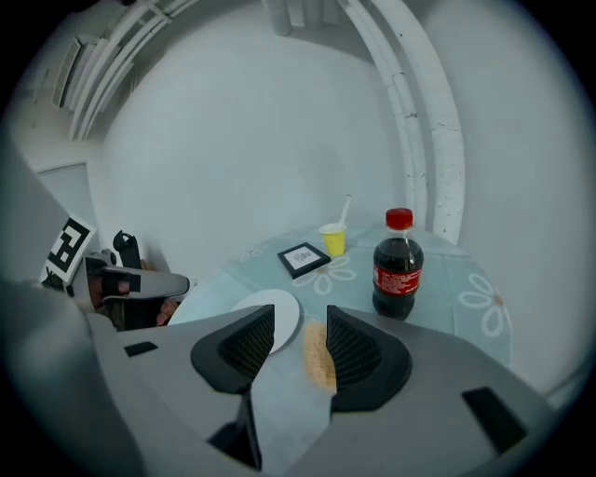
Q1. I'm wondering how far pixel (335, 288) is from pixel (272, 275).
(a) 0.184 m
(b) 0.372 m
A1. a

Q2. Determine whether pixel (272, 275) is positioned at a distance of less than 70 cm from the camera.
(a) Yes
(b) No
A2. a

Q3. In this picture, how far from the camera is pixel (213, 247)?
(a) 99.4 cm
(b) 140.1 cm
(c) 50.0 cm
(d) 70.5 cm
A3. a

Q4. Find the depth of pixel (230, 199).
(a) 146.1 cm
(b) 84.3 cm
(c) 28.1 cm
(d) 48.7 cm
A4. b

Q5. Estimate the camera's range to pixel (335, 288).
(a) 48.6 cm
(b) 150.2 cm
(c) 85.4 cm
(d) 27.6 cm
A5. d

